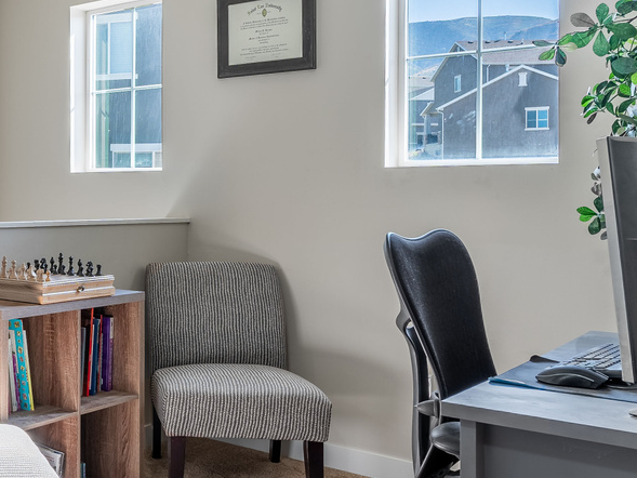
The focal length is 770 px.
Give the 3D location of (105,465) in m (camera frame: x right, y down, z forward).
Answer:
(-0.79, 0.84, 2.82)

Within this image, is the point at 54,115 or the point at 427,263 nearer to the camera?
the point at 427,263

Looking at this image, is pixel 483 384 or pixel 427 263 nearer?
pixel 483 384

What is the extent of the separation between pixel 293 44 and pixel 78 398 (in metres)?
1.63

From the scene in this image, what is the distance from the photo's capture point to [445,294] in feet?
6.27

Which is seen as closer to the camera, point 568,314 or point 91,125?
point 568,314

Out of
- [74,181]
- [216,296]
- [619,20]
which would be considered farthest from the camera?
[74,181]

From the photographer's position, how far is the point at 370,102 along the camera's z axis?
301 centimetres

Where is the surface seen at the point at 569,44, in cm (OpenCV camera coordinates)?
(75, -58, 236)

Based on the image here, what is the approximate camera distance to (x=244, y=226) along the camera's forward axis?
11.0 ft

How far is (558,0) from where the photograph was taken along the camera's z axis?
2707 millimetres

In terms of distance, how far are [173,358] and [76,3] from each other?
1.93m

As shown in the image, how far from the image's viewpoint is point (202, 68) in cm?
346

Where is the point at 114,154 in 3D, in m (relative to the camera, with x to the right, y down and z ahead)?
(-1.03, -0.43, 3.89)

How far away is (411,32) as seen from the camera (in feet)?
9.89

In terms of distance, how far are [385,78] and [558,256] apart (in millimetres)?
938

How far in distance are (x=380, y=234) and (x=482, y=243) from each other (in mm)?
420

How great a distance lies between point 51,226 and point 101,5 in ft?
4.84

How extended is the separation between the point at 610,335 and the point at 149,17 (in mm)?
2652

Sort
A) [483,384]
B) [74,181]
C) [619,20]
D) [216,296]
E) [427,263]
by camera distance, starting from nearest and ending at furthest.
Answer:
[483,384]
[427,263]
[619,20]
[216,296]
[74,181]

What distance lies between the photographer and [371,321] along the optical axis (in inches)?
120

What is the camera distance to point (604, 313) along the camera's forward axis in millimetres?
2580

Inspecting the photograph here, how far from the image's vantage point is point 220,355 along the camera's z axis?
3141 mm
